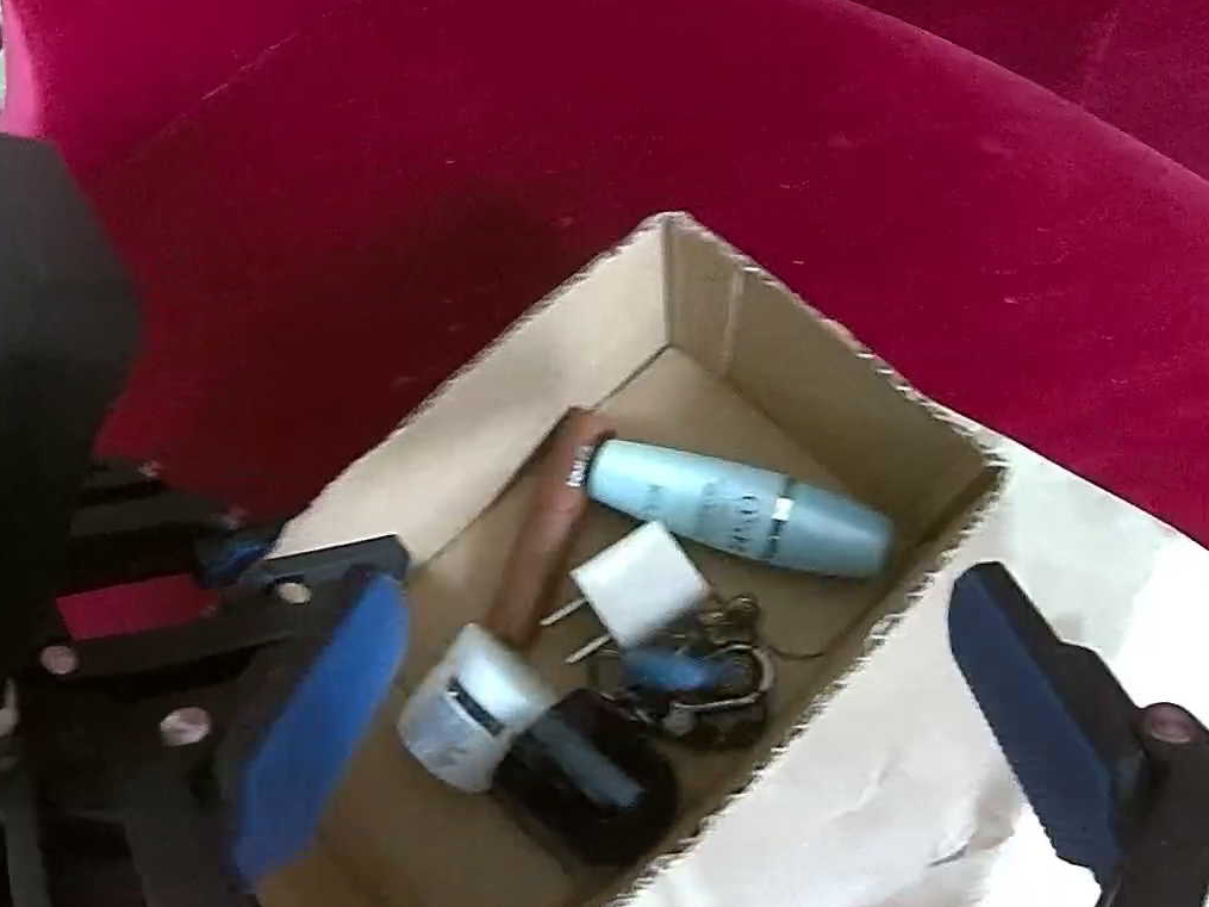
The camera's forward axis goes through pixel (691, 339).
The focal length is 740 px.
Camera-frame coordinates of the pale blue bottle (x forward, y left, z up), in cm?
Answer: (19.8, -1.6, -4.0)
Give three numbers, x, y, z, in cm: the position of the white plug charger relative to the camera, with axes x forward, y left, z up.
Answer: (19.2, 1.2, -5.8)
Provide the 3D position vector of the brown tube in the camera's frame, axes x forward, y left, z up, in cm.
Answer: (20.8, 4.0, -5.3)
